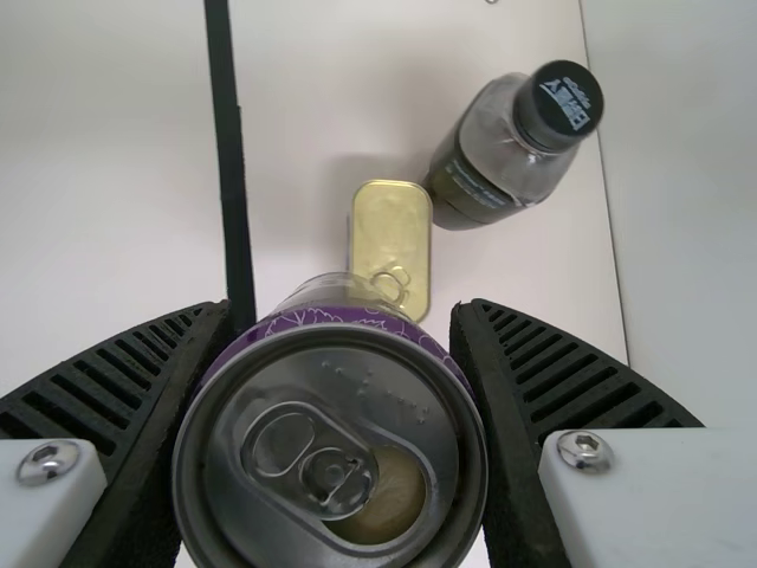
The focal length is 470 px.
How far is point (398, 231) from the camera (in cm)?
31.7
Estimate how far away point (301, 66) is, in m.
0.363
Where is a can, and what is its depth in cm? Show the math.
Pixel: (332, 446)
Edges: (185, 420), (479, 420)
Size in the image = 479 - 185 = 294 px
True size ≈ 5.1 cm
Depth = focal length * true size / size in the image = 470 * 5.1 / 294 = 8.2 cm
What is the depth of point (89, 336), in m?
0.320
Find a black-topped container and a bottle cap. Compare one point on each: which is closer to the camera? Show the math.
Black-topped container: at (505, 154), depth ≈ 24.3 cm
Bottle cap: at (561, 101), depth ≈ 21.4 cm
Comparison: 21.4 < 24.3
Answer: bottle cap
